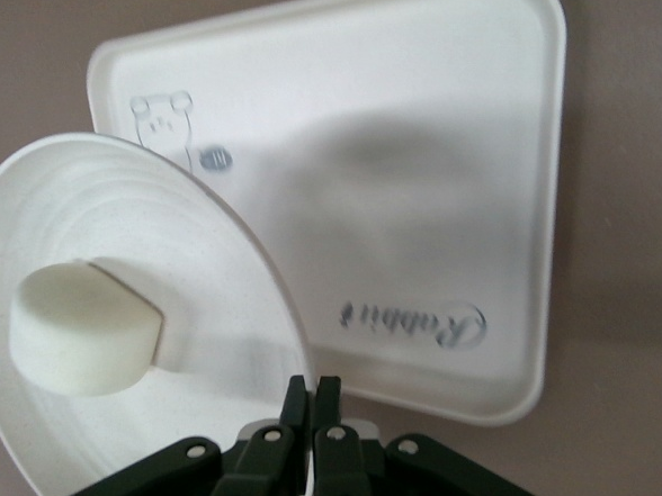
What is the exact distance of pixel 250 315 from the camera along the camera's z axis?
0.172 m

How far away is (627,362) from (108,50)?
14.27 inches

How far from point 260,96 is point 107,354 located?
0.518 feet

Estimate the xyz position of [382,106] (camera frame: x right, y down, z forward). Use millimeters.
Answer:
(26, -72, 219)

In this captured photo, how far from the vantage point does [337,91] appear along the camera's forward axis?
0.228 m

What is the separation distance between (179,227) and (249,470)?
10.3 centimetres

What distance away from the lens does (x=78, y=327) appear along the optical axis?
16.5 cm

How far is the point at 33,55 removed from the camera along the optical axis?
1.159ft

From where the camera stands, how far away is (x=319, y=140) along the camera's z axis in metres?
0.240

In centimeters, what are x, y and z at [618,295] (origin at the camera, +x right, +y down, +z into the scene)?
(13.2, 2.2, 19.4)

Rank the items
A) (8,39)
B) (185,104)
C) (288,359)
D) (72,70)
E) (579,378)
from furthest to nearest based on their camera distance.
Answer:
1. (8,39)
2. (72,70)
3. (185,104)
4. (579,378)
5. (288,359)

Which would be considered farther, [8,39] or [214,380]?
[8,39]

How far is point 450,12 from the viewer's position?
7.58 inches

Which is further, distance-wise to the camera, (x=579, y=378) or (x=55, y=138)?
(x=579, y=378)

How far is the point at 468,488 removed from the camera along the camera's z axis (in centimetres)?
9.3

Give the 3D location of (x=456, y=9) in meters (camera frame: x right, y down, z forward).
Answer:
(0.056, -0.107, 0.191)

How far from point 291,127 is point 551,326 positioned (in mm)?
173

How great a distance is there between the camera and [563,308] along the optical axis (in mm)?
208

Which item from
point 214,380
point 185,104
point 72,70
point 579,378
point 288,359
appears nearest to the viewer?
point 288,359

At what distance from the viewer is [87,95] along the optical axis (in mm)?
334

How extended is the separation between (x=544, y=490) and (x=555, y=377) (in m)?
0.072

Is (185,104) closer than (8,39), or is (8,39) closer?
(185,104)

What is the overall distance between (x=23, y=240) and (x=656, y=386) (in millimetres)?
307
